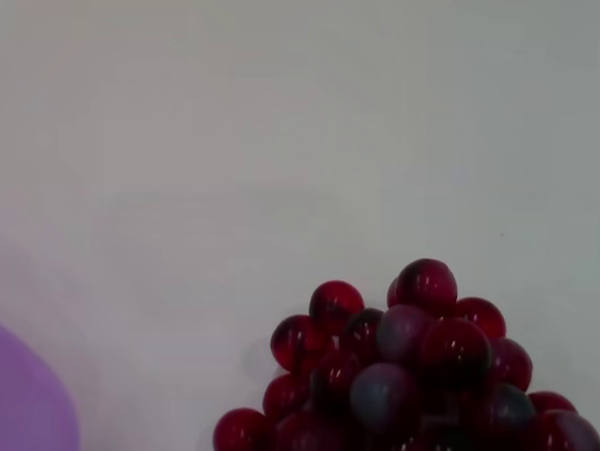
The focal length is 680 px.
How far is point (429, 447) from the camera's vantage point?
175 mm

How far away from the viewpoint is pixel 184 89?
350 mm

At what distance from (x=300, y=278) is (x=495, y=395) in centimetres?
11.2

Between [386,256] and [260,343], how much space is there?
6.5cm

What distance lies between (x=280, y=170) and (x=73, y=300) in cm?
10.6

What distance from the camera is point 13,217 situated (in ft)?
0.973

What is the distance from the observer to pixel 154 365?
9.84 inches

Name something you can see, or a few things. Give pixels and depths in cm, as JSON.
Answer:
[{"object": "grapes", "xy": [421, 412], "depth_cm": 18.4}]

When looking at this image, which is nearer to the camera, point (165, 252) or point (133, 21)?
point (165, 252)

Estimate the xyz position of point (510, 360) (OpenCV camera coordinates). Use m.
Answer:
(0.062, 0.040, 0.200)

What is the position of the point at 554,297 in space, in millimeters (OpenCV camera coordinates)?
(100, 28, 270)

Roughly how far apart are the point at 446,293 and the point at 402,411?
47 millimetres

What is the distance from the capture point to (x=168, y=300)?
269 mm

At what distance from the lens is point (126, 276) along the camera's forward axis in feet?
0.906

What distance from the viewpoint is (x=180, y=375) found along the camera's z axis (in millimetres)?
247

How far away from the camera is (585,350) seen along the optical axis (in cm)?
25.4

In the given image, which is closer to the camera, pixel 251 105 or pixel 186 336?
pixel 186 336

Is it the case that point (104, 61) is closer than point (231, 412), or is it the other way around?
point (231, 412)
